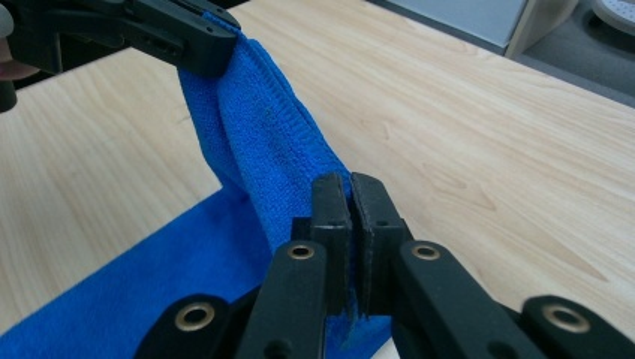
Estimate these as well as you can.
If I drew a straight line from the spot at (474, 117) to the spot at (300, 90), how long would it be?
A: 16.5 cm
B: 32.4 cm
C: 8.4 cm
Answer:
A
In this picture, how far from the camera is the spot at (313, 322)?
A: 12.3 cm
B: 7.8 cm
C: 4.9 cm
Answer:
C
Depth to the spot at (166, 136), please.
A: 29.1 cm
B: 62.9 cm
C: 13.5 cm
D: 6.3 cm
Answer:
A
